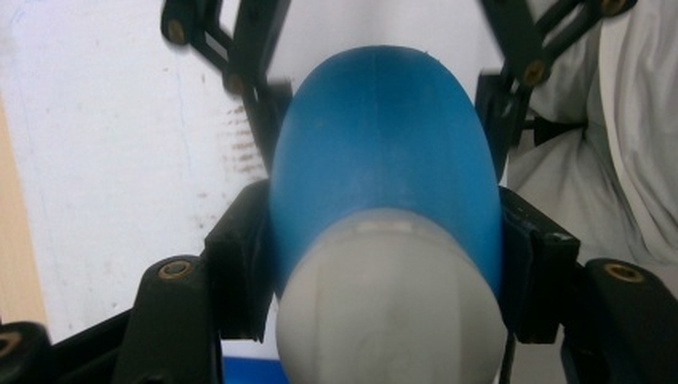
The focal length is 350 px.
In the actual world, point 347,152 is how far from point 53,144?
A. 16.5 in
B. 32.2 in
A. 16.5 in
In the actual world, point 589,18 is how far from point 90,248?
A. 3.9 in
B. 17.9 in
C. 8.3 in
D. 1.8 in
B. 17.9 in
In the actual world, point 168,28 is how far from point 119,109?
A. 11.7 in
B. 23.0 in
A. 11.7 in
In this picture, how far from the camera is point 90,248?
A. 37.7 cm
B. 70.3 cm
A. 37.7 cm
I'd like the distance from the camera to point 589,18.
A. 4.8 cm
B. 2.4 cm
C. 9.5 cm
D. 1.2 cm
C. 9.5 cm
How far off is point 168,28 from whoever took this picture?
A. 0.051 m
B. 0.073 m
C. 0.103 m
C. 0.103 m
